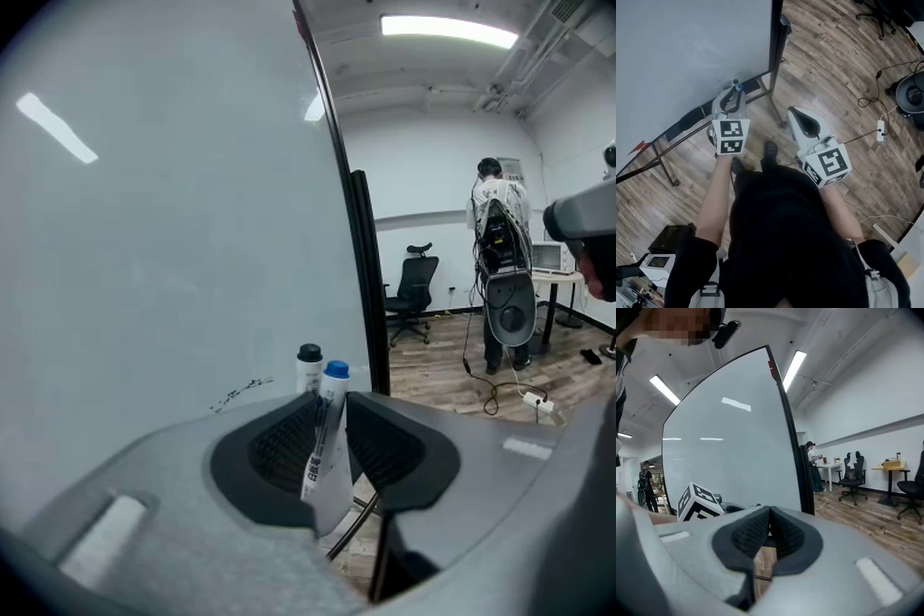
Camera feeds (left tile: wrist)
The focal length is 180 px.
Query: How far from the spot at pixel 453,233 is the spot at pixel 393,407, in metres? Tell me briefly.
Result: About 2.73 m.
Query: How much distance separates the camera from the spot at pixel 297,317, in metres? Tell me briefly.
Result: Maybe 0.15 m.
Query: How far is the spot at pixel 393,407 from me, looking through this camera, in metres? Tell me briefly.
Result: Approximately 0.08 m.
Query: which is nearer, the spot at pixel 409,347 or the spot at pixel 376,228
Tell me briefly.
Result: The spot at pixel 409,347 is nearer.
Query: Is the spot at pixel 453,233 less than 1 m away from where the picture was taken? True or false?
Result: False.
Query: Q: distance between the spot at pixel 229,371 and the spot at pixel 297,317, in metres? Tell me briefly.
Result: approx 0.07 m
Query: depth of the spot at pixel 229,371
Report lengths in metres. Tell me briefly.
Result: Roughly 0.12 m from the viewpoint.
